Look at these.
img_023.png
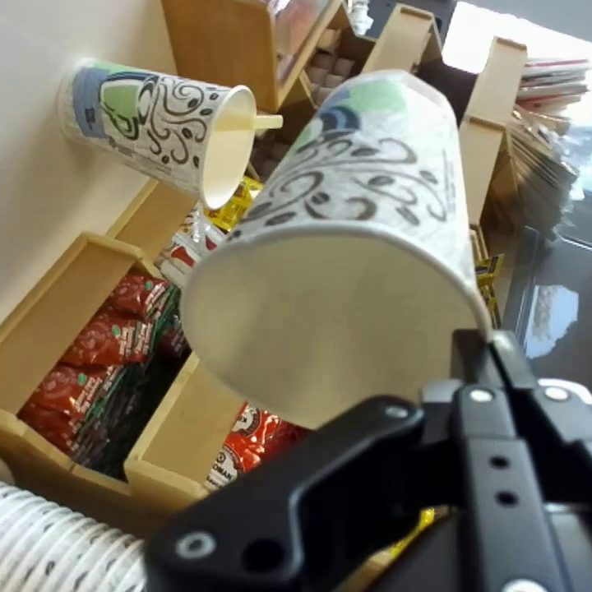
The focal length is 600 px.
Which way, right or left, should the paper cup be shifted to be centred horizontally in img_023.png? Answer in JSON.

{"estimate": "right"}

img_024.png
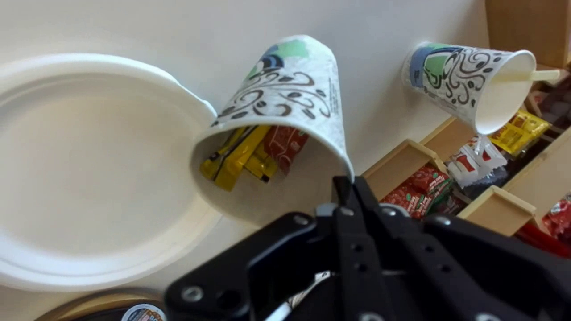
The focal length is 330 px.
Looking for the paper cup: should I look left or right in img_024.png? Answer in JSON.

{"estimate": "right"}

